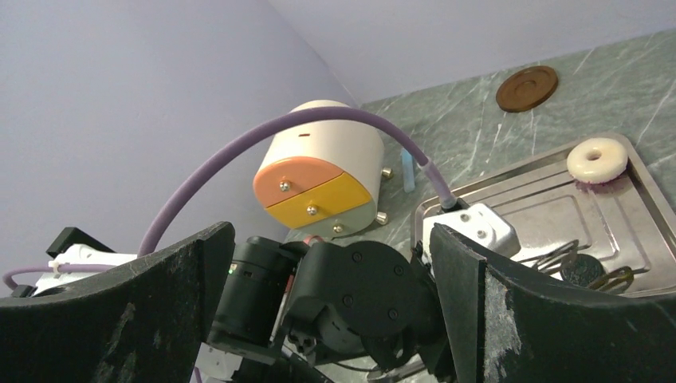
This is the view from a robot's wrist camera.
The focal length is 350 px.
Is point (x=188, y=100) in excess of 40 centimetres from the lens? Yes.
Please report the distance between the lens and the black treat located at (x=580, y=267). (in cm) It's roughly 41.9 centimetres from the lens.
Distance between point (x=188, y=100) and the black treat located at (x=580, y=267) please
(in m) They're about 0.810 metres apart.
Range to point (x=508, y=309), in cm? Around 7.9 centimetres.
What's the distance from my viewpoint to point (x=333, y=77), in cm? That's 106.8 centimetres.
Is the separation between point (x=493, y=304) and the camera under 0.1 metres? Yes.
